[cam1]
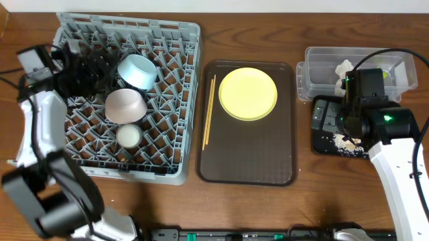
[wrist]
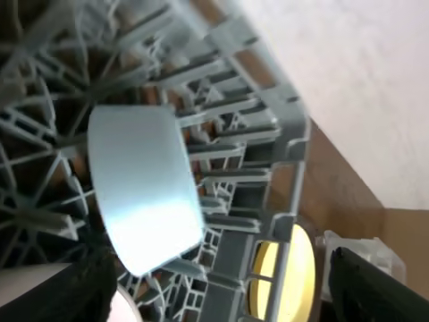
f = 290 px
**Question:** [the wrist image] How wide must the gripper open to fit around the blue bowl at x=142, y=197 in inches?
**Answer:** approx. 2.2 inches

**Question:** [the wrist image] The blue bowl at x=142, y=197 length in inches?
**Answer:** approx. 4.0 inches

